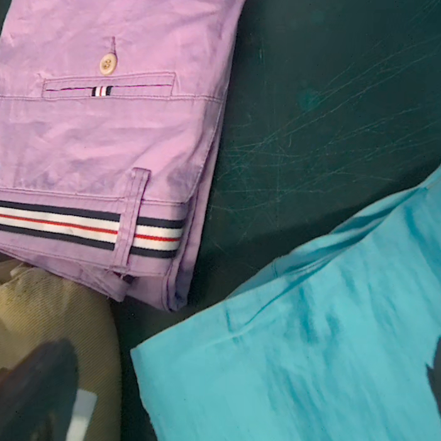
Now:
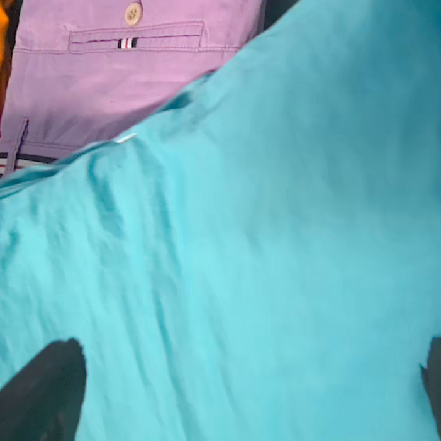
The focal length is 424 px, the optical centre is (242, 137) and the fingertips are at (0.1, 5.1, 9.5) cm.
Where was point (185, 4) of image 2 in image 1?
[158, 56]
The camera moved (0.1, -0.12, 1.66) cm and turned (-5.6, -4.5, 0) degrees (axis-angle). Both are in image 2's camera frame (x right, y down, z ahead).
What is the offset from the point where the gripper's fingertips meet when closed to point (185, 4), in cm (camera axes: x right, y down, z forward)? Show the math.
Same point in image 1: (158, 56)
Lens distortion: small
Without the rotation = (158, 56) rotated by (5.6, 4.5, 0) degrees = (191, 13)
Disparity in y = 13 - 4 = 9 px, too small to triangulate
Estimated depth ≈ 23.8 cm
Right of the camera ≈ -3.2 cm
Down from the camera ≈ -7.0 cm
Offset = (right, down, depth) - fingertips = (-3.2, -7.0, 23.8) - (0.1, 5.1, 9.5) = (-3.3, -12.1, 14.3) cm
Would the fingertips close on that exact spot? no
